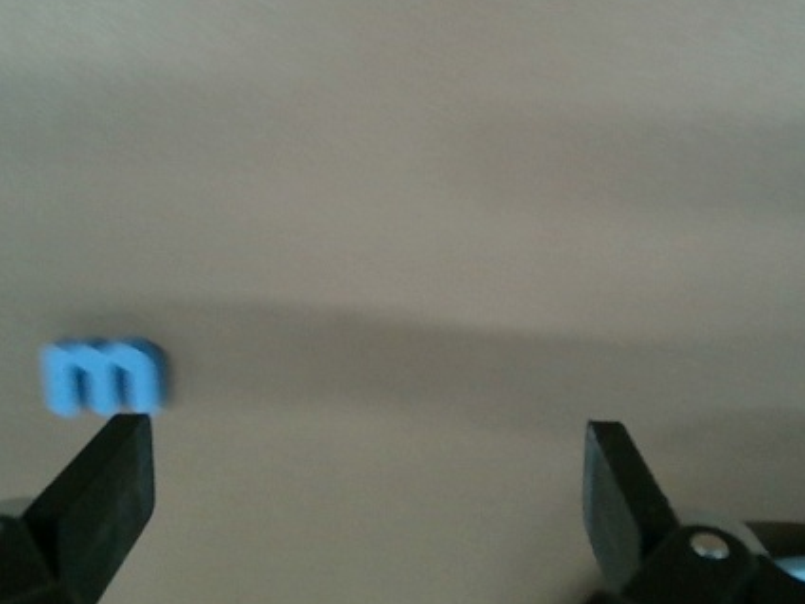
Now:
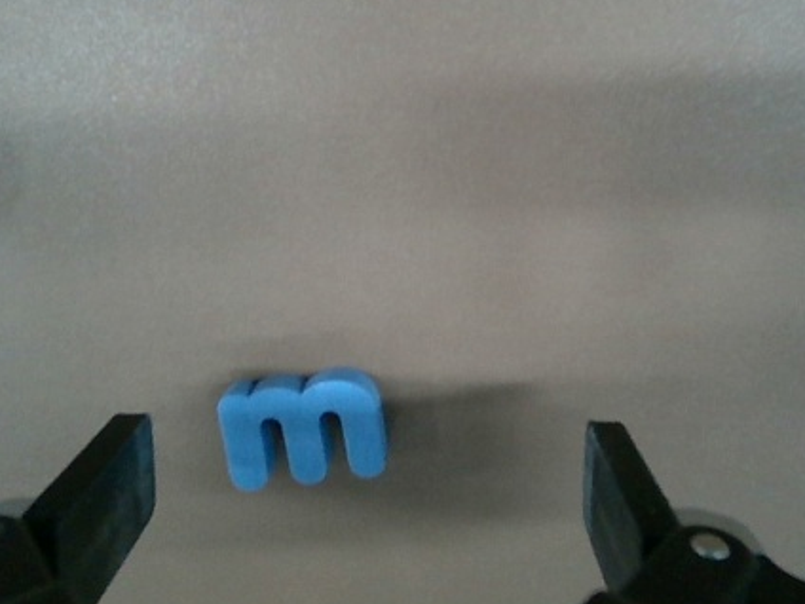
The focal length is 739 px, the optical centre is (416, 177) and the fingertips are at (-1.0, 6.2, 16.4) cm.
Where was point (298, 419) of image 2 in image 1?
[98, 370]
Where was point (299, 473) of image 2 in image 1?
[96, 407]
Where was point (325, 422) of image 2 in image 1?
[117, 374]
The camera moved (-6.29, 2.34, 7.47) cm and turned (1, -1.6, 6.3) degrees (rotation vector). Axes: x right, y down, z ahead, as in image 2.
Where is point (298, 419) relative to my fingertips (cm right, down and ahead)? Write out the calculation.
In image 1: (98, 370)
Lens distortion: small
With the camera's turn undone = (98, 370) rotated by (-1, 1.6, -6.3) degrees = (144, 414)
Disparity in x = 144 - 298 = -154 px
Pixels from centre = 144 - 416 = -272 px
Depth = (focal length × move right - pixels from centre × move ahead) / disparity = (739 × (-6.29) - (-272) × 7.47) / (-154) = (-4648.31 - (-2031.84)) / (-154) = -2616.47 / (-154) = 17.0 cm
Right of the camera = (x - centre x) × depth / focal length = (298 - 416) × 17.0 / 739 = -2.7 cm
Down from the camera = (y - centre y) × depth / focal length = (419 - 177) × 17.0 / 739 = 5.6 cm
Offset = (right, down, depth) - fingertips = (-2.7, 5.6, 17.0) - (-1.0, 6.2, 16.4) = (-1.7, -0.6, 0.6) cm
Between the fingers? maybe
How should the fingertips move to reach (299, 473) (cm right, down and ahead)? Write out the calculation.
In image 1: (96, 407)
Lens distortion: small
With the camera's turn undone = (96, 407) rotated by (-1, 1.6, -6.3) degrees = (146, 451)
Disparity in x = 146 - 299 = -153 px
Pixels from centre = 146 - 416 = -270 px
Depth = (focal length × move right - pixels from centre × move ahead) / disparity = (739 × (-6.29) - (-270) × 7.47) / (-153) = (-4648.31 - (-2016.9)) / (-153) = -2631.41 / (-153) = 17.2 cm
Right of the camera = (x - centre x) × depth / focal length = (299 - 416) × 17.2 / 739 = -2.7 cm
Down from the camera = (y - centre y) × depth / focal length = (473 - 177) × 17.2 / 739 = 6.9 cm
Offset = (right, down, depth) - fingertips = (-2.7, 6.9, 17.2) - (-1.0, 6.2, 16.4) = (-1.7, 0.7, 0.8) cm
Between the fingers? maybe
